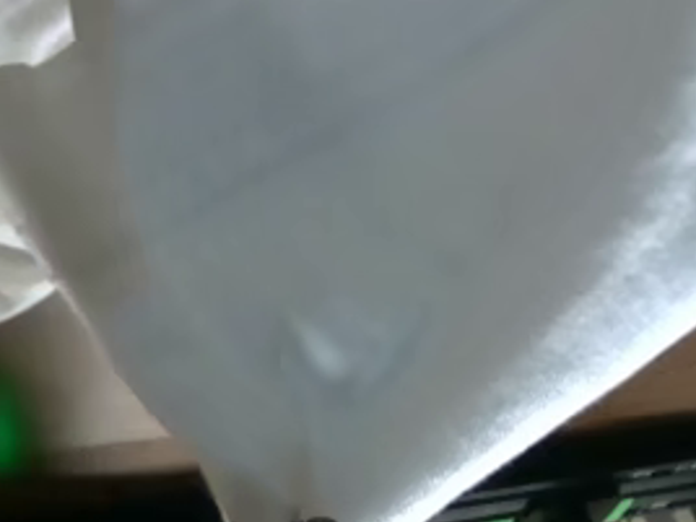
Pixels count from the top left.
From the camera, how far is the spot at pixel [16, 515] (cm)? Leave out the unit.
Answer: 31.7
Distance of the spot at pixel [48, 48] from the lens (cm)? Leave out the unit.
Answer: 15.1
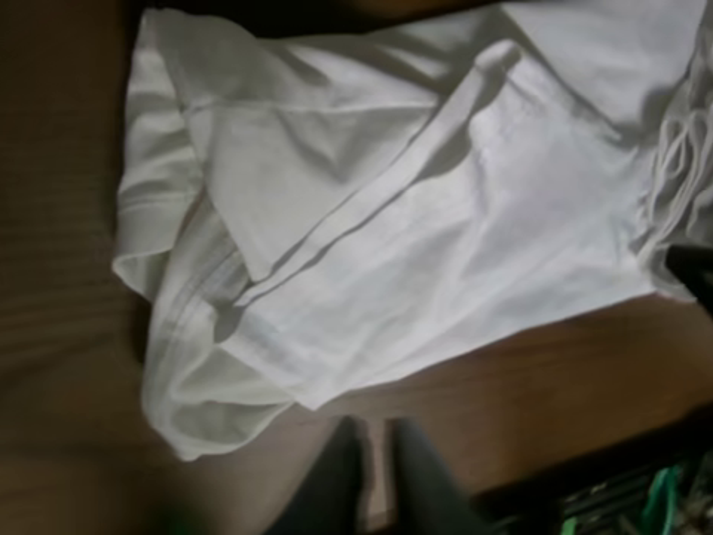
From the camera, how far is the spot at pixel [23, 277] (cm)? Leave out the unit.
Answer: 19.0
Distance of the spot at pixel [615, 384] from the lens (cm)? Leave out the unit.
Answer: 33.8
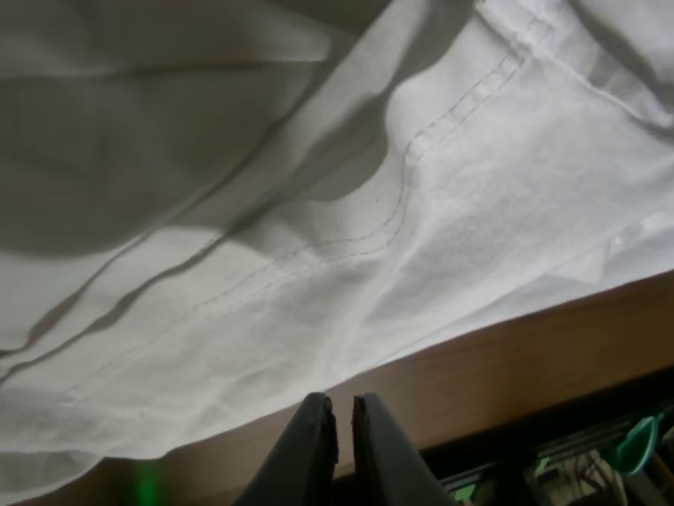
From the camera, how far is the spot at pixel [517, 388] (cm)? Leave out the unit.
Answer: 28.7
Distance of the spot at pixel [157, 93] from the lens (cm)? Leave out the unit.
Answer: 10.3
